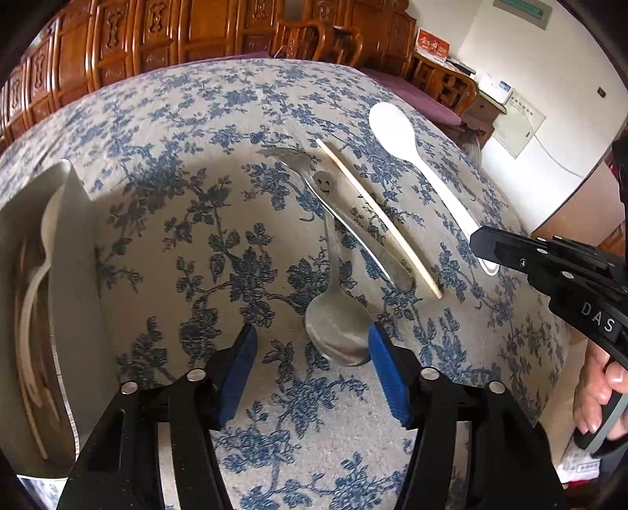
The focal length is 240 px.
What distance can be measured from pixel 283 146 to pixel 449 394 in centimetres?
23.5

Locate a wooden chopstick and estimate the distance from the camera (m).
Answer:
(377,212), 0.192 m

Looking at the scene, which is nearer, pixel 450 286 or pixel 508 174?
pixel 450 286

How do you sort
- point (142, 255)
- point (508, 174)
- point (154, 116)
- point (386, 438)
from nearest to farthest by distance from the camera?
point (386, 438), point (142, 255), point (154, 116), point (508, 174)

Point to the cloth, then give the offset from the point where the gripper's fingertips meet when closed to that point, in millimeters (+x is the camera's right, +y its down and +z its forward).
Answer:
(435, 219), offset (119, -81, 80)

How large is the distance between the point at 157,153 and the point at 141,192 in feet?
0.191

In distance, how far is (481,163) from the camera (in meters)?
1.322

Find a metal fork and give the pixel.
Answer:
[334,212]

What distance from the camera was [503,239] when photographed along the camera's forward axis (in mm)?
109

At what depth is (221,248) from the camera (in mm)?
149

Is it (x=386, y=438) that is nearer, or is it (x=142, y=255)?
(x=386, y=438)

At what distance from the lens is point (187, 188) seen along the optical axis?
0.168 meters

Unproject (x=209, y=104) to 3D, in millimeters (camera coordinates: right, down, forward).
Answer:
(-138, -216, 245)

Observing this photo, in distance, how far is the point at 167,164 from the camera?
17.7 centimetres

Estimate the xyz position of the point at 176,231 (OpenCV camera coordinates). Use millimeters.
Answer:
(-96, -25, 147)

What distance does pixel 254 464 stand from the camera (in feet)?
0.297

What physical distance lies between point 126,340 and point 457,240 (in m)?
0.277

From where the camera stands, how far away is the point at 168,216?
0.497ft

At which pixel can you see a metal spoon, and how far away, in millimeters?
(338, 330), 128 millimeters

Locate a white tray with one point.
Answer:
[71, 275]

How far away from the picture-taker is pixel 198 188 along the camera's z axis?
0.557ft

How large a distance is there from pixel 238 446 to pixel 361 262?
0.139 meters
